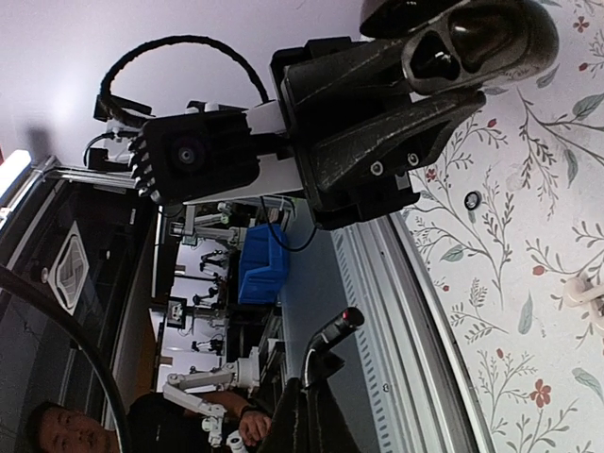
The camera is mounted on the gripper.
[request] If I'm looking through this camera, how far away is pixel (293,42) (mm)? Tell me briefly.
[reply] The depth of pixel (293,42) is 621 millimeters.
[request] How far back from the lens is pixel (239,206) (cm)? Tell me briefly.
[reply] Pixel (239,206) sits 138.4 centimeters from the camera.
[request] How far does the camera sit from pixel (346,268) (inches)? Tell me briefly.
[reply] In camera coordinates, pixel (346,268) has a depth of 19.6 inches.
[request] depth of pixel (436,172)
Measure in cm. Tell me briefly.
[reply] The distance between the lens and pixel (436,172) is 31.5 centimeters.
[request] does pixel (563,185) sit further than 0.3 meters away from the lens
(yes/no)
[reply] No.
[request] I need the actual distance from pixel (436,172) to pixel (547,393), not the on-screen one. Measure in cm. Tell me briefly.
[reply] In the real scene, pixel (436,172) and pixel (547,393) are separated by 23.5 centimeters, point to point.
